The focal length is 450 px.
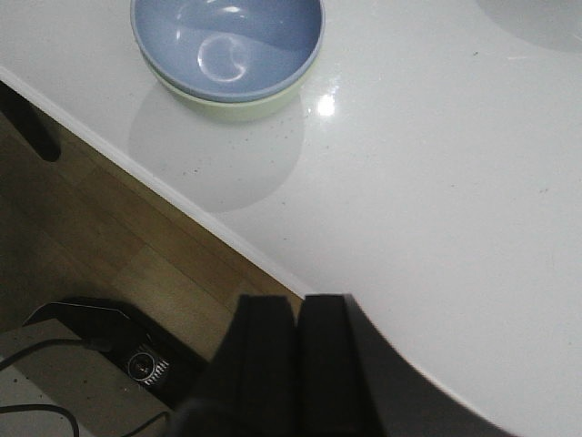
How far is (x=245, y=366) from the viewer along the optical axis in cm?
8.3

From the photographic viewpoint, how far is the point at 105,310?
1.011 metres

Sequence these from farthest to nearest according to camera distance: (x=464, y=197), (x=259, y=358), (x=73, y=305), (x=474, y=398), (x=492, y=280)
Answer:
(x=73, y=305)
(x=464, y=197)
(x=492, y=280)
(x=474, y=398)
(x=259, y=358)

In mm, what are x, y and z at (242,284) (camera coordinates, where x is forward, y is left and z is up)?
(1190, 122, -203)

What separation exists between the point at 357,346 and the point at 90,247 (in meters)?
1.243

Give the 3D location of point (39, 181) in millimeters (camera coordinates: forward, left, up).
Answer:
(1257, 692, 73)

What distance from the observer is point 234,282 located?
1.191 meters

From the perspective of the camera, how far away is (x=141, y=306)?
115.8cm

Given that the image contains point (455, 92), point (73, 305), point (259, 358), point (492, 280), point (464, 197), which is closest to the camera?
point (259, 358)

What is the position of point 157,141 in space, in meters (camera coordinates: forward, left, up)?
(0.359, 0.104, 0.053)

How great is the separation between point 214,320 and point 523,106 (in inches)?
36.88

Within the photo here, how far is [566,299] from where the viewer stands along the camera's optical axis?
13.13 inches

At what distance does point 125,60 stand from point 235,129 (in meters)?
0.115

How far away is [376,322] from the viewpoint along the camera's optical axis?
0.320 m

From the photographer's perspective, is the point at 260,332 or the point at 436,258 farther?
the point at 436,258

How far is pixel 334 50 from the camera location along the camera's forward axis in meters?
0.402

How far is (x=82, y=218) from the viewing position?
1229mm

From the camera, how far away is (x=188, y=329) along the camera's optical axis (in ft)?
3.751

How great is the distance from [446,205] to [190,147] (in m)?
0.208

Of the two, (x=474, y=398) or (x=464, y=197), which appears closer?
(x=474, y=398)

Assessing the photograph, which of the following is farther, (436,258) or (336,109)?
(336,109)

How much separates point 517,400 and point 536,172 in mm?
178
